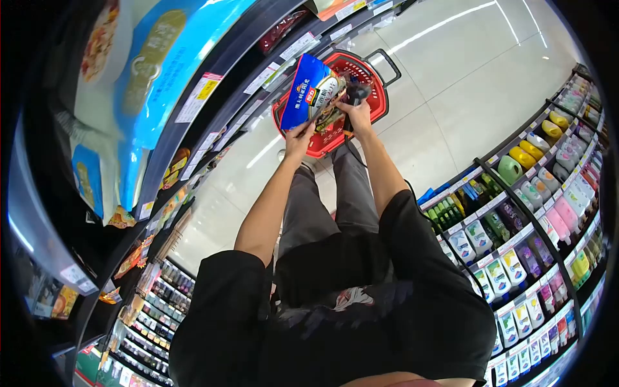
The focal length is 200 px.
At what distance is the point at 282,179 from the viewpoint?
0.465 m

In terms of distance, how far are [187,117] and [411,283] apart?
1.393ft

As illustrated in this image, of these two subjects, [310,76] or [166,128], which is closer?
[166,128]

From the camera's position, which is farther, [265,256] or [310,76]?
[310,76]

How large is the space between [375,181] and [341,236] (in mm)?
195

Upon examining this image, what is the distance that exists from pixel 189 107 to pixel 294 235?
464mm

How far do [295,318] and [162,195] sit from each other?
0.595 meters

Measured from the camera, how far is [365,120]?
18.59 inches

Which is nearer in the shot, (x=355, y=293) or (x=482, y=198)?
(x=355, y=293)

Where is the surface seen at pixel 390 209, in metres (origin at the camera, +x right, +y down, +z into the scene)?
(0.159, 0.025, 0.380)

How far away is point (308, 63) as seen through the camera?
55.7cm

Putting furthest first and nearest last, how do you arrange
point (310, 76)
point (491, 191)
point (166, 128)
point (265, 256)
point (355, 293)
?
point (491, 191) > point (310, 76) > point (265, 256) > point (355, 293) > point (166, 128)

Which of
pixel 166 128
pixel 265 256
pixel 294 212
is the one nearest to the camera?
pixel 166 128

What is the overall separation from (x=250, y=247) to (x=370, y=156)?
1.100ft

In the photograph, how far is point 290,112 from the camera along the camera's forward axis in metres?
0.646

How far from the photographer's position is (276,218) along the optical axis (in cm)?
42.9

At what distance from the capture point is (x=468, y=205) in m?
1.013

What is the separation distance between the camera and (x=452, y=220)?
102.1 centimetres

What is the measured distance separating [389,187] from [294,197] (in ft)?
1.681

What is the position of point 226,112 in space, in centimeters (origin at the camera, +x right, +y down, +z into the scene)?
(-23.5, -23.1, 47.7)

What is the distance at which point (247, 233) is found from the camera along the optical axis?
378 mm

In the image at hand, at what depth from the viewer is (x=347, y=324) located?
0.211 meters

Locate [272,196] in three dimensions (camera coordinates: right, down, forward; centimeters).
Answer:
(-8.8, 0.0, 44.1)
